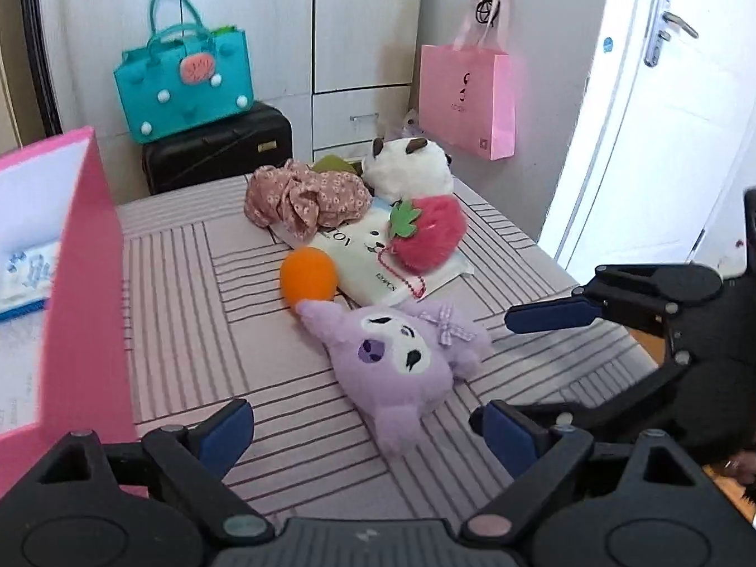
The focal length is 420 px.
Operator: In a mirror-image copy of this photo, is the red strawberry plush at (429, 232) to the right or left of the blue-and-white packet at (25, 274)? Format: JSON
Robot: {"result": "left"}
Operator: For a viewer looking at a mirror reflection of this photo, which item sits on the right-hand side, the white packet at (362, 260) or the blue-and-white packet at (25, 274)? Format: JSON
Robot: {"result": "the blue-and-white packet"}
